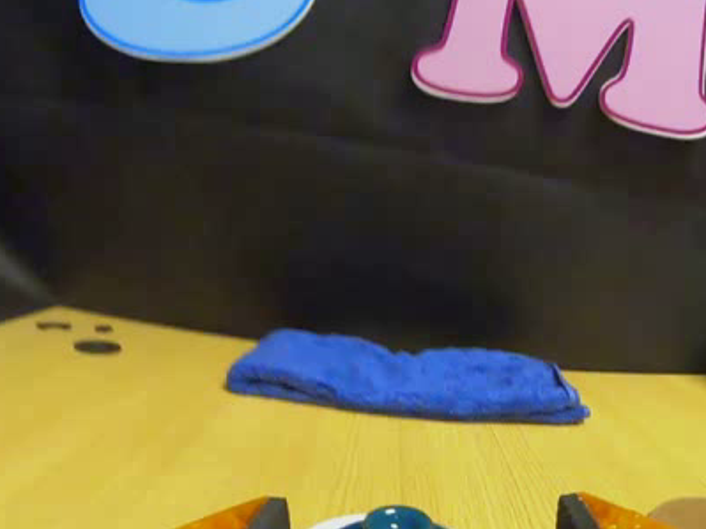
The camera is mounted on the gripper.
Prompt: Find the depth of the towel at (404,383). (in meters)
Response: 0.520 m

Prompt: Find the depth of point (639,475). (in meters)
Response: 0.345 m

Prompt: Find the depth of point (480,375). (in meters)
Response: 0.548 m

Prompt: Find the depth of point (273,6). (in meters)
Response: 0.531 m

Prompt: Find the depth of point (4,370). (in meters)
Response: 0.438 m

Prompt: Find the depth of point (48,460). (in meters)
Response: 0.298 m

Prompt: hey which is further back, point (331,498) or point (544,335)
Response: point (544,335)

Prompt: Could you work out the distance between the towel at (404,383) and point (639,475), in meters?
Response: 0.241 m

